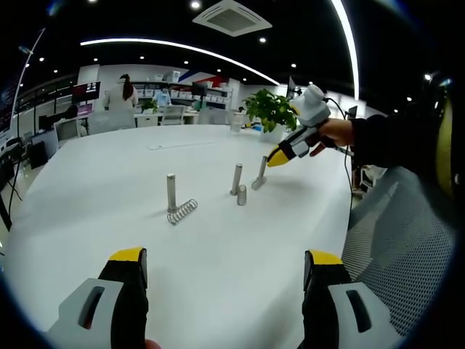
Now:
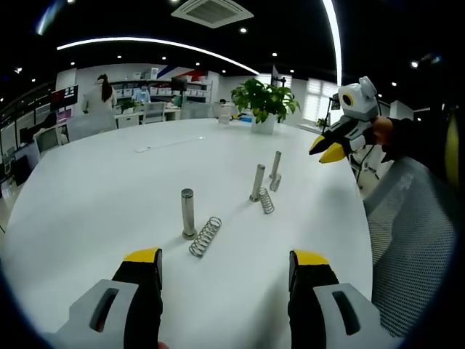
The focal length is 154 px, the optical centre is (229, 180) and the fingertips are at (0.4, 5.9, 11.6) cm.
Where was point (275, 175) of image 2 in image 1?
[261, 177]
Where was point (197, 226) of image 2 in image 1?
[180, 205]
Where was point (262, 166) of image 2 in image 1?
[240, 165]
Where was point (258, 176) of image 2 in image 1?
[236, 173]
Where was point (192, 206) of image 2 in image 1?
[174, 186]
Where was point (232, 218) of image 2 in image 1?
[209, 204]
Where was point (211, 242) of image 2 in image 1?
[185, 216]
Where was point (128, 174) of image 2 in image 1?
[139, 166]
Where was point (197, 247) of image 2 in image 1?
[173, 216]
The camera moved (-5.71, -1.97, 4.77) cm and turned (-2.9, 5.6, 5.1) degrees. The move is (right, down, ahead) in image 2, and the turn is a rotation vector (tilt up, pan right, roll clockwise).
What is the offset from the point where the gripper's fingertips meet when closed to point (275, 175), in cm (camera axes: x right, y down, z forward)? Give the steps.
In image 1: (261, 177)
Lens distortion: small
Without the rotation = (261, 177) rotated by (2.9, -5.6, -5.1) degrees = (245, 167)
Shift in x = 245 − 275 = -30 px
Pixels from centre = 245 − 229 = 16 px
Depth = (focal length × move right − pixels from centre × move ahead) ÷ shift = (154 × (-5.71) − 16 × 4.77) ÷ (-30) = (-879.34 − 76.32) ÷ (-30) = -955.66 ÷ (-30) = 31.9 cm
Right of the camera ≈ 10.0 cm
Down from the camera ≈ -1.1 cm
From the fingertips = (right, down, depth) − fingertips = (10.0, -1.1, 31.9) − (0.4, 5.9, 11.6) = (9.6, -7.0, 20.3) cm
Would closing now pinch that exact spot? no
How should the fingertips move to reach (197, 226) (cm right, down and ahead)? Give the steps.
In image 1: (180, 205)
Lens distortion: small
Without the rotation = (180, 205) rotated by (2.9, -5.6, -5.1) degrees = (165, 203)
Shift in x = 165 − 197 = -32 px
Pixels from centre = 165 − 229 = -64 px
Depth = (focal length × move right − pixels from centre × move ahead) ÷ shift = (154 × (-5.71) − (-64) × 4.77) ÷ (-32) = (-879.34 − (-305.28)) ÷ (-32) = -574.06 ÷ (-32) = 17.9 cm
Right of the camera ≈ -3.8 cm
Down from the camera ≈ 5.5 cm
From the fingertips = (right, down, depth) − fingertips = (-3.8, 5.5, 17.9) − (0.4, 5.9, 11.6) = (-4.2, -0.4, 6.3) cm
Would closing now pinch that exact spot? no
